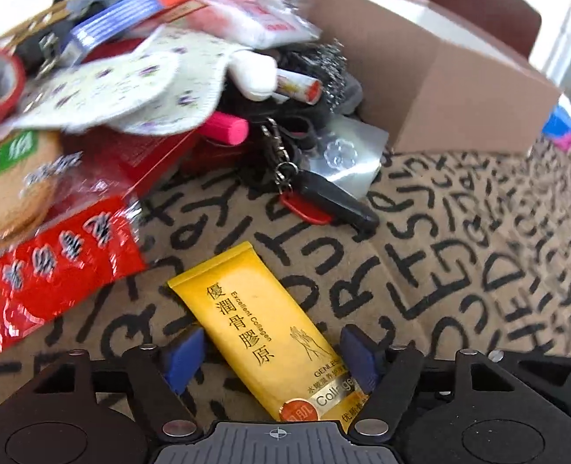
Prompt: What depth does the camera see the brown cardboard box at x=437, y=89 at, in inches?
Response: 9.3

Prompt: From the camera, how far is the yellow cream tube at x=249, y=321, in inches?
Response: 5.5

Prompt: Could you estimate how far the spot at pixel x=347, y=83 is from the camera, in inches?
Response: 11.1

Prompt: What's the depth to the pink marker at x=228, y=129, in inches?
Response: 7.3

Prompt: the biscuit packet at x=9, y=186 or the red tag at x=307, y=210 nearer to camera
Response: biscuit packet

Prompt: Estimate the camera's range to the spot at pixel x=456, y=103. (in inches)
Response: 10.0

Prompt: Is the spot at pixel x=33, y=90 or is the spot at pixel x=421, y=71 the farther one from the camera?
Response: spot at pixel x=421, y=71

